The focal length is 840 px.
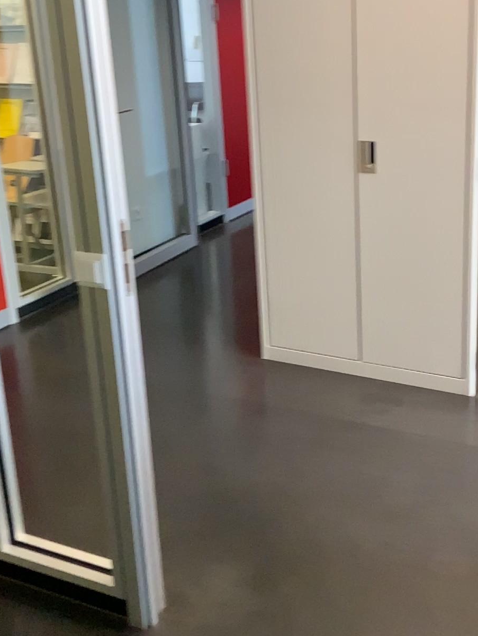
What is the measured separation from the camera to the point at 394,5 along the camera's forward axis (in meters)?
3.10

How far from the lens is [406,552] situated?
101 inches

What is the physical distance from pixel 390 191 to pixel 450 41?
64 centimetres

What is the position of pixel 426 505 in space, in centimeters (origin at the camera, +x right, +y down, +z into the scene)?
(61, 61, 277)

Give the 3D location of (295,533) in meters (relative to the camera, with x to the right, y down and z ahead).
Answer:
(0.18, 0.67, 2.70)

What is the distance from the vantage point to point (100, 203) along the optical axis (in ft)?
6.44

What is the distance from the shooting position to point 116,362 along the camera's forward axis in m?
2.13

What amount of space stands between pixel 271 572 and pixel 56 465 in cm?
98

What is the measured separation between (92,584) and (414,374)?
1.71 metres

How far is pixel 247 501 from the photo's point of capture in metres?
2.89

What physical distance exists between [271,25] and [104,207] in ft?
5.79

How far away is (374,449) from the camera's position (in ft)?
10.3

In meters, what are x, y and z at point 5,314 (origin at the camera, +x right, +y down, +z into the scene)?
(-1.20, -0.02, 4.43)

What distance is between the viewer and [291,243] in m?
3.71

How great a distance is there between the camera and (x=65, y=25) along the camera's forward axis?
180 centimetres

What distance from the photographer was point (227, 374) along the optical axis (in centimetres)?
384
